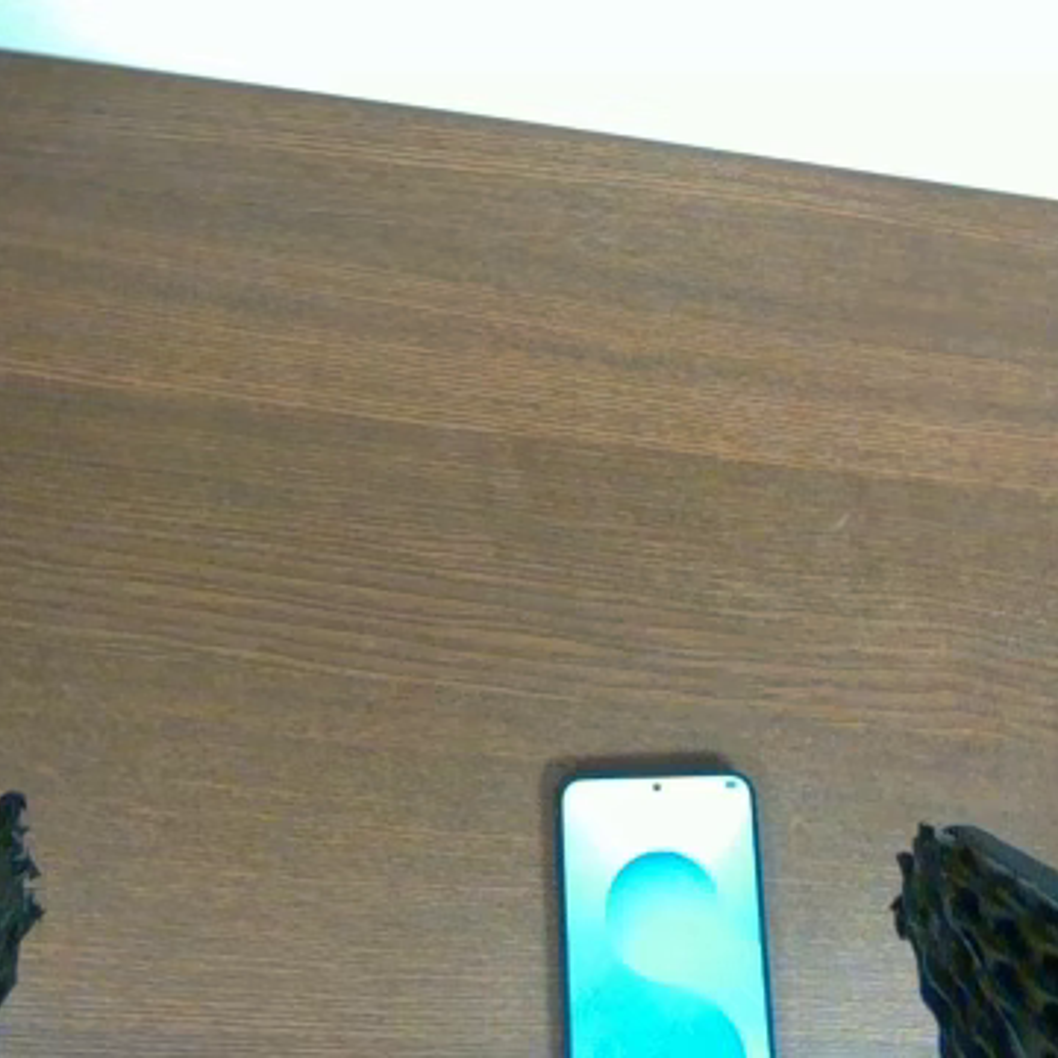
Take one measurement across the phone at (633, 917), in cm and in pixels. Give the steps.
Physical size ≈ 7.5 cm
Edge pixels: (562, 921), (762, 911)
Size in the image = √((762 - 562)² + (921 - 911)²) = 200 px
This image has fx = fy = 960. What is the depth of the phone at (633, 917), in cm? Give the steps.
Depth = focal length × physical size / size in the image = 960 × 7.5 / 200 = 36.0 cm
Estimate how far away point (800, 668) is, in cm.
38.3
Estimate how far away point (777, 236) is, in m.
0.43
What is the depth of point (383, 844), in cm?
35.0
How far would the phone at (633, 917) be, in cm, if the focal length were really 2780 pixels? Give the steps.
Depth = focal length × physical size / size in the image = 2780 × 7.5 / 200 = 104.2 cm
